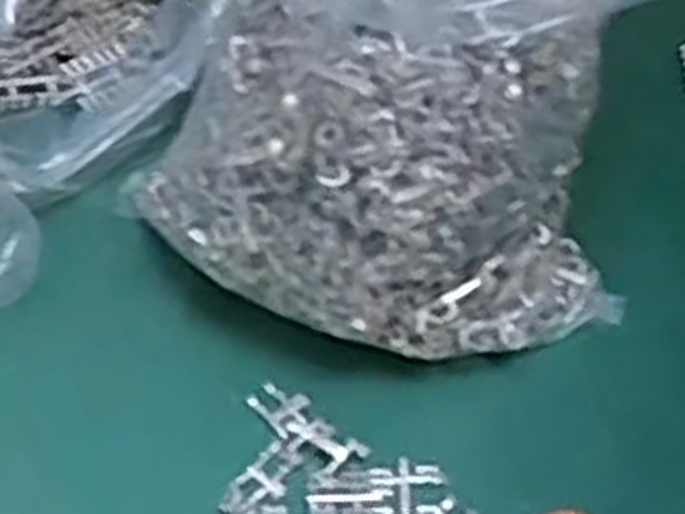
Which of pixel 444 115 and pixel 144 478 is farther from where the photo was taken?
pixel 144 478

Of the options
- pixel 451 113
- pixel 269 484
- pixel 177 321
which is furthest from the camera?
pixel 177 321

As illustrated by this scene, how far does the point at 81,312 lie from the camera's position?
19.24 inches

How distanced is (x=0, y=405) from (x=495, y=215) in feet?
0.665

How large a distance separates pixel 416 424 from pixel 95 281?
14.2cm

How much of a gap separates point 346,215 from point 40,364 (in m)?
0.149

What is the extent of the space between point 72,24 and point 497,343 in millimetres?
244

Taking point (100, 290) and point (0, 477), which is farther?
point (100, 290)

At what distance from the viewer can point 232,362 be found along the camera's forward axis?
0.478 meters

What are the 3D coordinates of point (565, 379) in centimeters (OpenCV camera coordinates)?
(8.6, 4.7, 47.8)

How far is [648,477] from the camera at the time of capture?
0.460m

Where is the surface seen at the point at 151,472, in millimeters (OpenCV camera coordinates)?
(-69, 78, 449)

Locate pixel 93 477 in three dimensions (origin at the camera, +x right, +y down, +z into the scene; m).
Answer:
(-0.090, 0.080, 0.448)

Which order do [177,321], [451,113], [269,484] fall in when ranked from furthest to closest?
[177,321]
[269,484]
[451,113]

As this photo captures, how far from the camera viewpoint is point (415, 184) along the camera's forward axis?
39.2 cm

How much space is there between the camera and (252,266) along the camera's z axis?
1.444 ft

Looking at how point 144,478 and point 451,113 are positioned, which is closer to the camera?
point 451,113

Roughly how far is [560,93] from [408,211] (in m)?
0.072

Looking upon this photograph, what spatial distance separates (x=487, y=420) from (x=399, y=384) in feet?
0.119

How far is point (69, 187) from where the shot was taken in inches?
20.15

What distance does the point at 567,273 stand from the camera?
48.6 cm

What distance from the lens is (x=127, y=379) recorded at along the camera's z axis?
0.472m

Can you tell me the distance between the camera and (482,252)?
0.439 meters
